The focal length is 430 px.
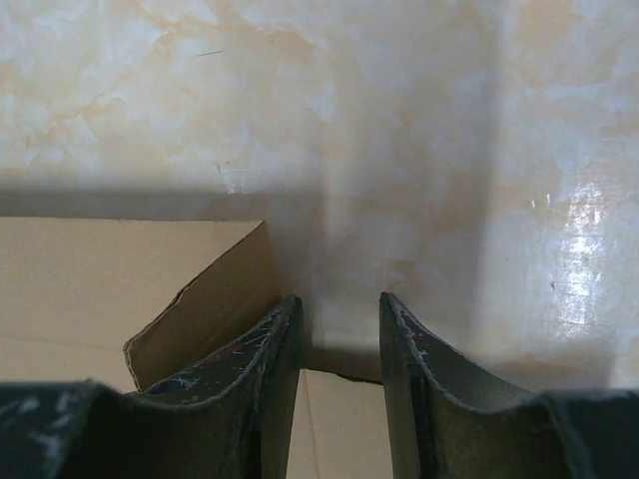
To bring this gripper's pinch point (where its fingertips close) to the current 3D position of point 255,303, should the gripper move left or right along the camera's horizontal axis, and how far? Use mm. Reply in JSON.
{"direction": "left", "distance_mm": 29}

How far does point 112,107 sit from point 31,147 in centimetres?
4.9

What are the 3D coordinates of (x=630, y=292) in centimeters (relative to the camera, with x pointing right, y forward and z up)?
(9.3, 12.1, -1.6)

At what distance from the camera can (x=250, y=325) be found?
0.484 feet

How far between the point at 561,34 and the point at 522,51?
0.40 inches

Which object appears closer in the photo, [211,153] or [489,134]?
[489,134]

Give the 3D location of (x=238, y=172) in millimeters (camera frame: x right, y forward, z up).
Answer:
(-29, 157, 24)

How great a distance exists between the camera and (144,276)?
162 millimetres

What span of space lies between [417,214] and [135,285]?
107mm

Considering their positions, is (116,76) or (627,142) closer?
(627,142)

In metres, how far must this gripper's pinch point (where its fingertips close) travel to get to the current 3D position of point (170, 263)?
0.062

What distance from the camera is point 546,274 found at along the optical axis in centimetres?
12.8

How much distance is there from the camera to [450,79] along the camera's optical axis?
12.3cm

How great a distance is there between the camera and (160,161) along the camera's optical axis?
16.7 cm

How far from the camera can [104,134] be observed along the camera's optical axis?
0.173 meters

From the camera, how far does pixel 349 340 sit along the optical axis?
0.527 feet

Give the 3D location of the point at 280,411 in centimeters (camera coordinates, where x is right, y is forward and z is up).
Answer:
(-0.9, 9.7, -3.8)

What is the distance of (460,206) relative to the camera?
0.433 feet

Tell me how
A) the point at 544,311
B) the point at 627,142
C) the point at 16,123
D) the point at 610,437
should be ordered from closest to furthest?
the point at 610,437, the point at 627,142, the point at 544,311, the point at 16,123

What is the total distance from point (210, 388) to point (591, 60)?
0.397 feet

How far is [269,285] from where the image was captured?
157mm

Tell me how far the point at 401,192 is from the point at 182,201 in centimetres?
8.5

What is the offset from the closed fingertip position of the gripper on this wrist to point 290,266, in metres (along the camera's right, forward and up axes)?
(-0.018, 0.012, 0.011)

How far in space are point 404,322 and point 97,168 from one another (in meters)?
0.139

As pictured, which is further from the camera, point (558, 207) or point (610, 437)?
point (558, 207)

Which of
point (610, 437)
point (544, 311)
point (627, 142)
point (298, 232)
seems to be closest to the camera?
point (610, 437)

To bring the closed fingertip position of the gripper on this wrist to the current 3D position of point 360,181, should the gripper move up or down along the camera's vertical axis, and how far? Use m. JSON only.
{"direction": "up", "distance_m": 0.041}
